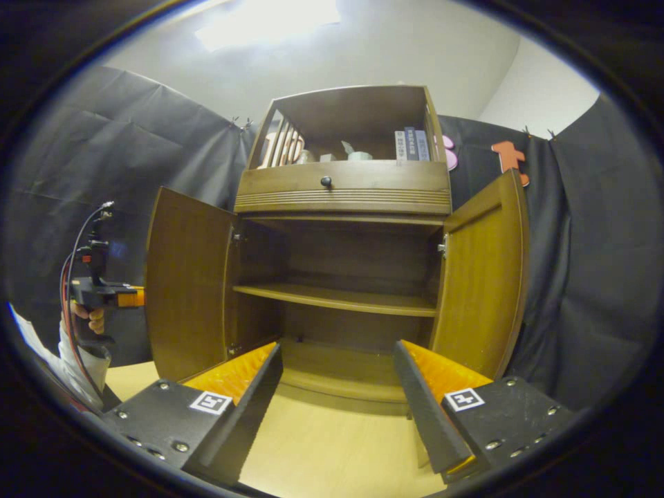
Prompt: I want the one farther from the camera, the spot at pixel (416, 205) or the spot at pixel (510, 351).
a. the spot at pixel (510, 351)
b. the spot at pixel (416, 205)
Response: b. the spot at pixel (416, 205)

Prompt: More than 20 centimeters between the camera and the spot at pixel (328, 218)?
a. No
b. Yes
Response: b. Yes

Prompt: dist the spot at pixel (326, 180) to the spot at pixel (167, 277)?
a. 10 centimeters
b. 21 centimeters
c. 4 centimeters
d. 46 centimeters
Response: d. 46 centimeters

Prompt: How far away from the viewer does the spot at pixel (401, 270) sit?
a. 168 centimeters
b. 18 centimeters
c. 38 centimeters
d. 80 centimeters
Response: d. 80 centimeters

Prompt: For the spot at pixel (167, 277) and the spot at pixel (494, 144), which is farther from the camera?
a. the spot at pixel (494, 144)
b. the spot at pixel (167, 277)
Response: a. the spot at pixel (494, 144)

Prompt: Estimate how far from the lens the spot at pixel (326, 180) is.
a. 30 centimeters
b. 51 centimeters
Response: b. 51 centimeters

